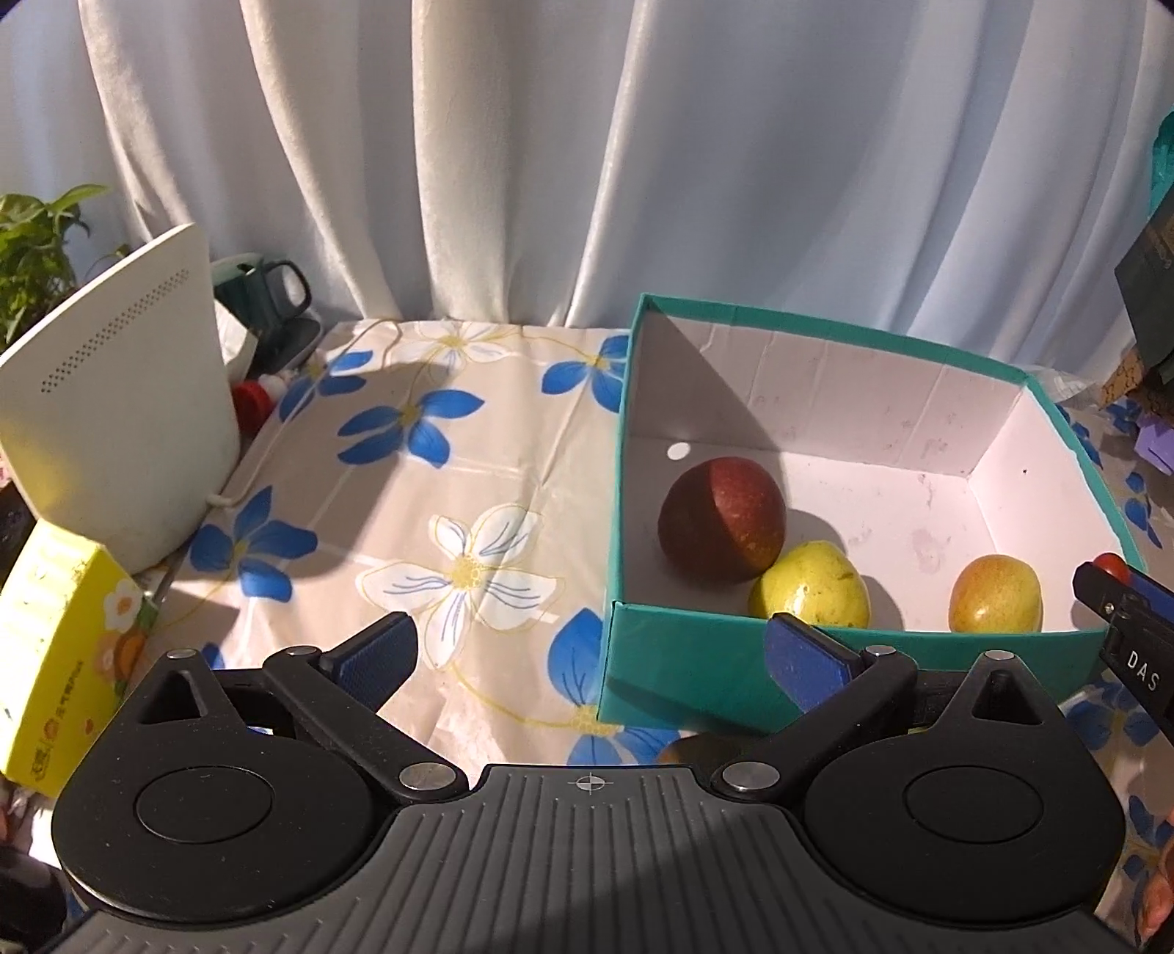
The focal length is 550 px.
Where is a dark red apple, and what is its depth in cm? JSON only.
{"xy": [723, 519], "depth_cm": 25.1}
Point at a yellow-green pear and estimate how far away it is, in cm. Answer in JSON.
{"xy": [811, 585], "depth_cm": 23.1}
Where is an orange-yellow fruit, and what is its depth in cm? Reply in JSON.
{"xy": [996, 593], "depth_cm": 23.5}
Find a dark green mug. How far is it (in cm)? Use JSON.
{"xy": [265, 290], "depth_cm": 41.2}
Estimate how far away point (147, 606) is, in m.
0.243
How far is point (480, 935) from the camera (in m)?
0.037
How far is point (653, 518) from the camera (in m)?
0.326
